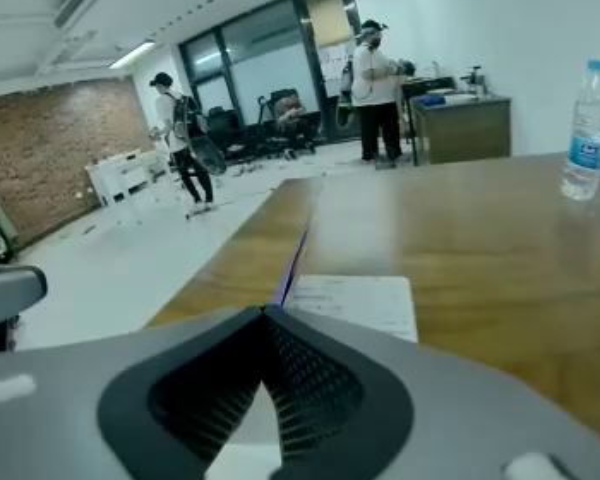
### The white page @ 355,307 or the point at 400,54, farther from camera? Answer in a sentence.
That would be the point at 400,54.

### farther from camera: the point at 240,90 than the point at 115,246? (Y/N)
Y

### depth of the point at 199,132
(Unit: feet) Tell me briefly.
Around 7.5 ft.

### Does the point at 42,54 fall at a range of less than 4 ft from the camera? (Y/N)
N

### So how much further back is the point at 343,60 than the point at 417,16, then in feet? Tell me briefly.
by 3.1 ft

